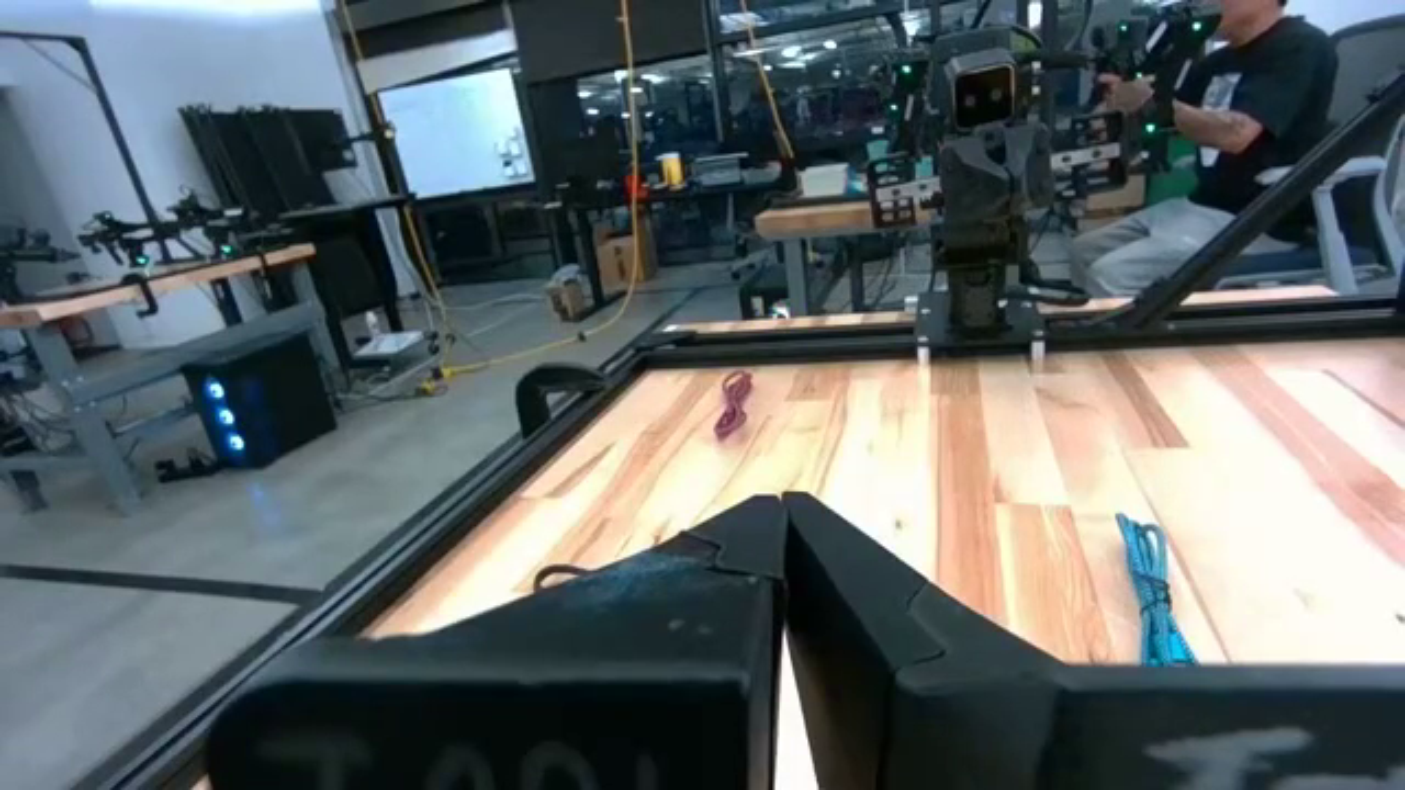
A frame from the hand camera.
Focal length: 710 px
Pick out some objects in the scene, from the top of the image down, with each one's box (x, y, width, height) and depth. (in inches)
- whiteboard: [380, 68, 153, 130], 176.8 in
- cardboard box: [597, 222, 59, 72], 200.8 in
- black computer tower: [738, 266, 50, 54], 111.3 in
- cardboard box: [547, 279, 39, 44], 187.4 in
- black computer tower: [184, 336, 152, 131], 122.7 in
- dark red cable bundle: [713, 371, 40, 70], 28.5 in
- blue cable bundle: [1117, 514, 79, 153], 12.3 in

